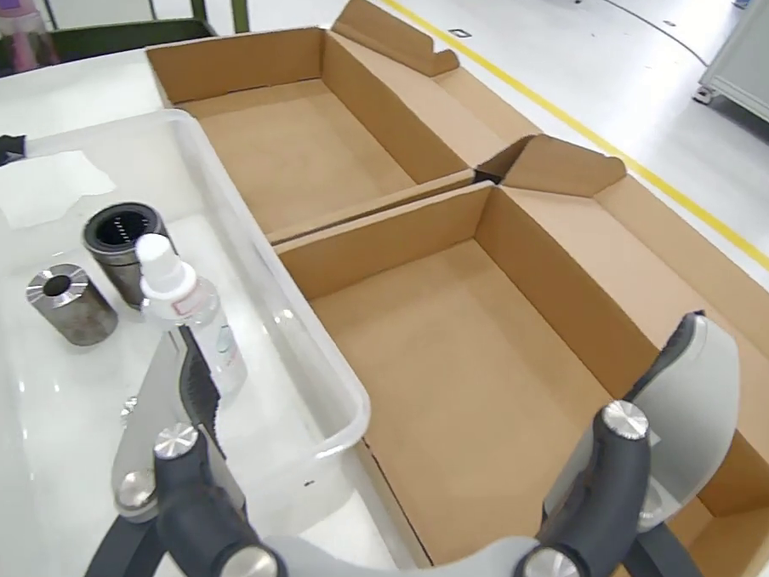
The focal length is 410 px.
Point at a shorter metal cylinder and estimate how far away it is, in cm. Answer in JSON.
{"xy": [64, 296], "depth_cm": 26.7}
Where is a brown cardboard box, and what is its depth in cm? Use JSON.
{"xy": [336, 124], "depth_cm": 50.5}
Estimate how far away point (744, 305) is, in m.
0.434
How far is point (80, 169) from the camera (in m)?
0.306
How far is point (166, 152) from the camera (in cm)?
33.6
